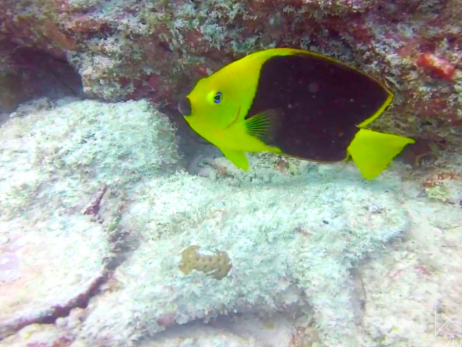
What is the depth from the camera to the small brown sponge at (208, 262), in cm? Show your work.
Edge pixels: (181, 258), (231, 266)
Actual size across the line of sight ≈ 4.7 cm
Size in the image = sqrt((231 - 181)^2 + (266 - 258)^2) = 51 px
Focal length ≈ 440 px
Distance = focal length * actual size / size in the image = 440 * 4.7 / 51 = 40.5 cm
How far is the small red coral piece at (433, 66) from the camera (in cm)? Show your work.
Edge pixels: (418, 57), (454, 75)
Actual size across the line of sight ≈ 3.5 cm
Size in the image = sqrt((454 - 418)^2 + (75 - 57)^2) = 40 px
Distance = focal length * actual size / size in the image = 440 * 3.5 / 40 = 38.5 cm
